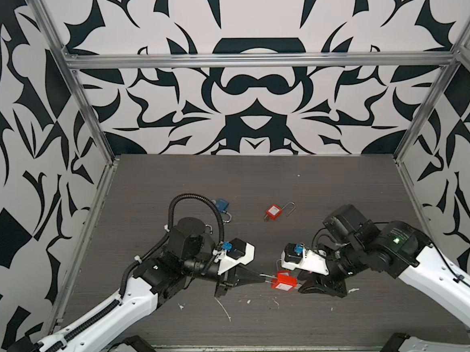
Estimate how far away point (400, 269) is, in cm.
48.3
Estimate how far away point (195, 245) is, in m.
0.607
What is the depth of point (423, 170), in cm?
113.8
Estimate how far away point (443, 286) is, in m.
0.448
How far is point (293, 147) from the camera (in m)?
1.275
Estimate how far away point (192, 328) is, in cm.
83.8
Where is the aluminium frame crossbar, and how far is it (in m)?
(439, 61), 0.981 m
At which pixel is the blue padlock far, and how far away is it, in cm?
(221, 205), 107.8 cm
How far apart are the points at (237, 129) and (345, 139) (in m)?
0.437
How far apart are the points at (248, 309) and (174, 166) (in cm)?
63.3
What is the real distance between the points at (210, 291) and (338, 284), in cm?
26.1
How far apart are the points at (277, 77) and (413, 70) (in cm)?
45.2
